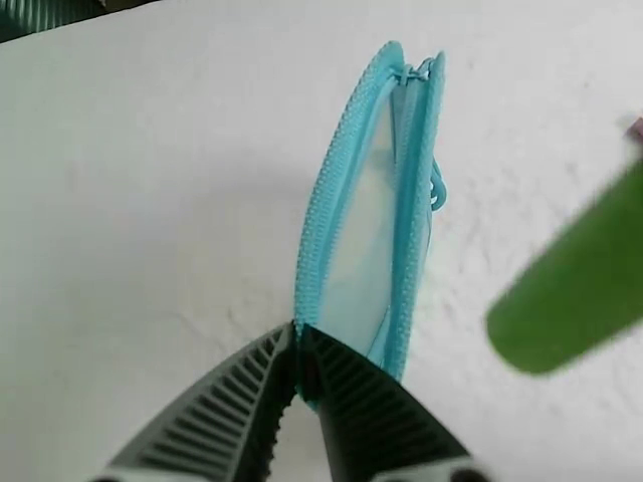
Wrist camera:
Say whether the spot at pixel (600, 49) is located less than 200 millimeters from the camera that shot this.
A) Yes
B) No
B

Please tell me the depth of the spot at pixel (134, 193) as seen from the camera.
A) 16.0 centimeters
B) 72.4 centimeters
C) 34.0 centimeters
C

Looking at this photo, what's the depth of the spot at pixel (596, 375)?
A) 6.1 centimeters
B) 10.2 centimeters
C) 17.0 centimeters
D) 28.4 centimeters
D

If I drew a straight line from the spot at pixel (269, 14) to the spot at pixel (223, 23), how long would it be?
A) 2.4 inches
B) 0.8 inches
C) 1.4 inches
C

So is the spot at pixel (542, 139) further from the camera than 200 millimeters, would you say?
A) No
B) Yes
B

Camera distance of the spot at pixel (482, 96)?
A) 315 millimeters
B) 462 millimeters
A

